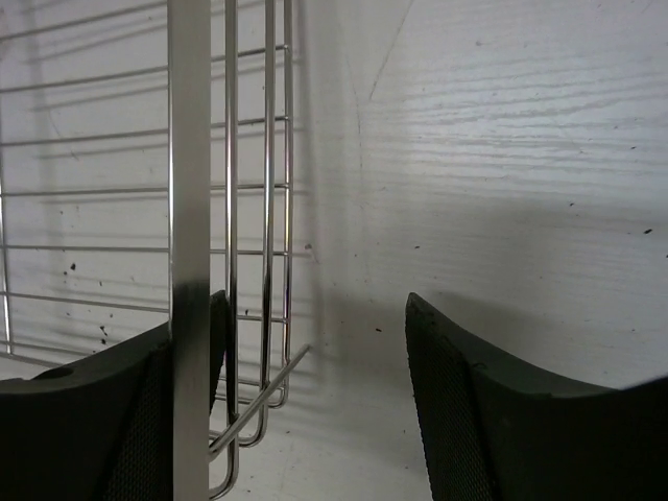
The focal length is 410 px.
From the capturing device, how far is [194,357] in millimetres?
96

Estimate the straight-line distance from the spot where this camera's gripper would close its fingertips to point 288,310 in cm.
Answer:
5.9

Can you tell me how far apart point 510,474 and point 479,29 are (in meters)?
0.156

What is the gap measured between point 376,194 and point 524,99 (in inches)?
2.69

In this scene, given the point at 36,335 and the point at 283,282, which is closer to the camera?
the point at 283,282

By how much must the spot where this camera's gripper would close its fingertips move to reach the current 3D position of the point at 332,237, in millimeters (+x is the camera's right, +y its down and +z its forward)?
(5, -26, 44)

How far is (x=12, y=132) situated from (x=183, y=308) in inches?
11.06

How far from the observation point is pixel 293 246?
0.202 metres

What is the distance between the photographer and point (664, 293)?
145 millimetres

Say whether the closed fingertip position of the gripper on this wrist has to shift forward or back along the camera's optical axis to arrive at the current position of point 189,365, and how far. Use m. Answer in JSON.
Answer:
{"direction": "back", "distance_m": 0.054}

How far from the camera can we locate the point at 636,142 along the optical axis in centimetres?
14.2

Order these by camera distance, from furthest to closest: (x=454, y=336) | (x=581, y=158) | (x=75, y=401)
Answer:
(x=581, y=158) → (x=454, y=336) → (x=75, y=401)

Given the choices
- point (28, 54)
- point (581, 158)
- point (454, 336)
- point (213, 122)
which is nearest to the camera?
point (454, 336)

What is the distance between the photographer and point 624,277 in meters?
0.149

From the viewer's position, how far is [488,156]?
16.2 centimetres

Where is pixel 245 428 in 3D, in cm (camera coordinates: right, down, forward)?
(-5.0, 9.7, 22.9)

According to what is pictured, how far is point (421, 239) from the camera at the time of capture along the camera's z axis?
0.177 m

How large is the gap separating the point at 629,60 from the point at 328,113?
114 mm

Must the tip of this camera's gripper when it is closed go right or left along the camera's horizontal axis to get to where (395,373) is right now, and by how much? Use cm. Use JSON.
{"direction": "right", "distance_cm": 3.5}

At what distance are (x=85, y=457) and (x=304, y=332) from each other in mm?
145

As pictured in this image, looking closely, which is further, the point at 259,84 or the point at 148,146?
the point at 148,146

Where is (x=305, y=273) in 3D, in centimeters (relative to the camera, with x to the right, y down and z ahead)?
(-1.4, 0.9, 20.1)

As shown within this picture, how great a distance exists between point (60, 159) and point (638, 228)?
31.4 centimetres

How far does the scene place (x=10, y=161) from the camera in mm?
281

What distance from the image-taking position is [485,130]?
0.527ft

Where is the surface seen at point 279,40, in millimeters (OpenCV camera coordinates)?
(-26, -102, 191)

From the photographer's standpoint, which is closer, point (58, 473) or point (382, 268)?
point (58, 473)
